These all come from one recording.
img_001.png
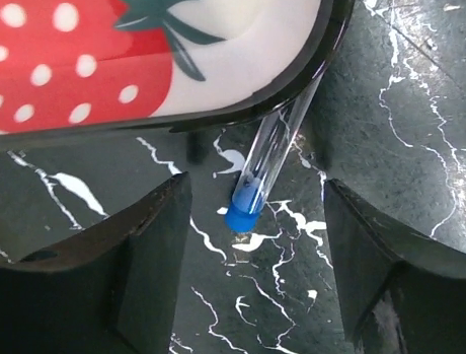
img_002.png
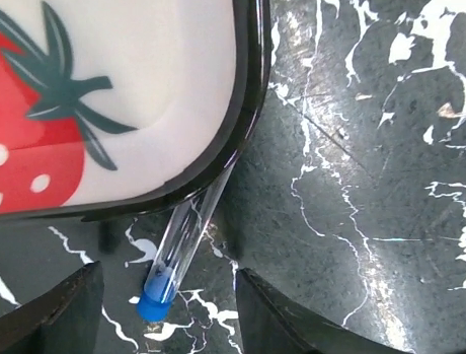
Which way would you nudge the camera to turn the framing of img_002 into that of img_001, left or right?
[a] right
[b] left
b
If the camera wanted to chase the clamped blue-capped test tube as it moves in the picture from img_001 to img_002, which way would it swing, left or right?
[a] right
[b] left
b
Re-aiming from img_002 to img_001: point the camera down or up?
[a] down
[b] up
a
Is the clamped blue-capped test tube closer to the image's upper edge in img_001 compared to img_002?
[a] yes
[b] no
a
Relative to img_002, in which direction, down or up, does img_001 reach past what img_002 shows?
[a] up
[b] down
b
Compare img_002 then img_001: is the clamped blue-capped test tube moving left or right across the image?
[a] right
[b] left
a
